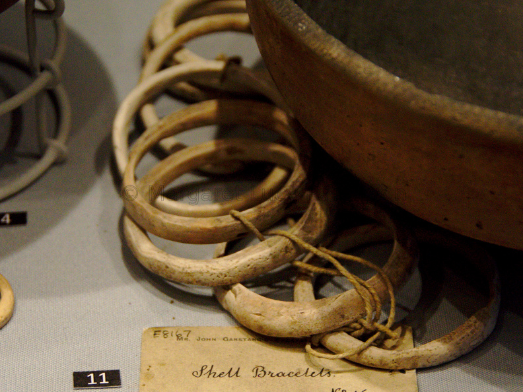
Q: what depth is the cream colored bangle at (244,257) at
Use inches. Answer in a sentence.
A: The camera is separated from the cream colored bangle at (244,257) by 12.2 in.
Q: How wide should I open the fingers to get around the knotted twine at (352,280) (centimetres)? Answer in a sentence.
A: The knotted twine at (352,280) is approximately 3.5 cm in width.
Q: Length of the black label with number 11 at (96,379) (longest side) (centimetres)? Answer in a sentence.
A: At full length, the black label with number 11 at (96,379) measures close to 1.5 cm.
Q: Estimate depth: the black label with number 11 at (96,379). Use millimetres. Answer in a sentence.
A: Looking through the camera, the black label with number 11 at (96,379) is about 304 mm away.
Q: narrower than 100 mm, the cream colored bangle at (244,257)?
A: Yes
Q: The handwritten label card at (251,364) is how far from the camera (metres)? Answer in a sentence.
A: From where the picture was taken, the handwritten label card at (251,364) is about 0.305 m away.
